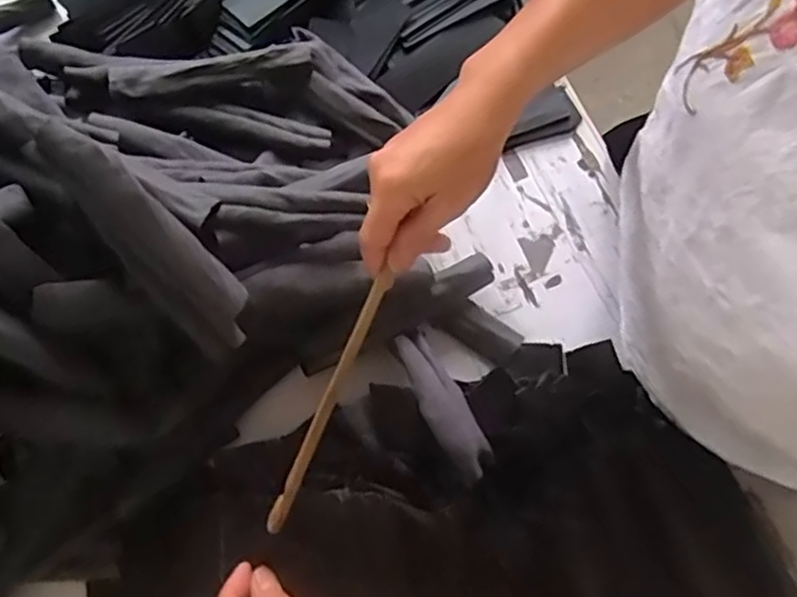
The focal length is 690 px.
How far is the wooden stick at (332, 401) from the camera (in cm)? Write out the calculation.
Endpoints: (388, 271), (270, 534)
Real size ≈ 18.6 cm
Size in the image = sqrt((388 - 270)^2 + (534 - 271)^2) = 288 px
Depth = focal length * real size / size in the image = 690 * 18.6 / 288 = 44.6 cm
